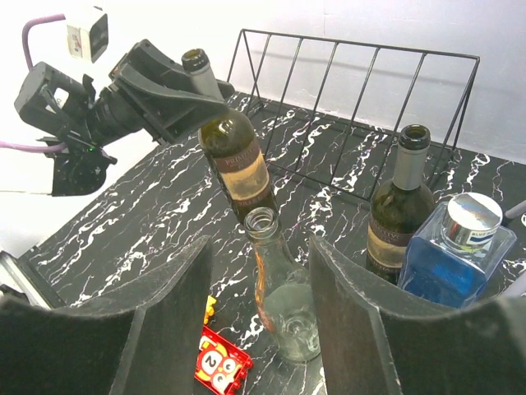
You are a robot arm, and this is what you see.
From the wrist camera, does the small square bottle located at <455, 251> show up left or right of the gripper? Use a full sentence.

Compared with the jaws, the small square bottle located at <455, 251> is off to the right.

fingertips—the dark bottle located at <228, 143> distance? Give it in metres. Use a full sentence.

The straight-line distance between the gripper tips and the dark bottle located at <228, 143> is 0.271 metres.

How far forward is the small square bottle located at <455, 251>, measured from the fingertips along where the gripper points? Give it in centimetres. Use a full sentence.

The small square bottle located at <455, 251> lies ahead of the gripper tips, along the gripper axis, by 4.6 centimetres.

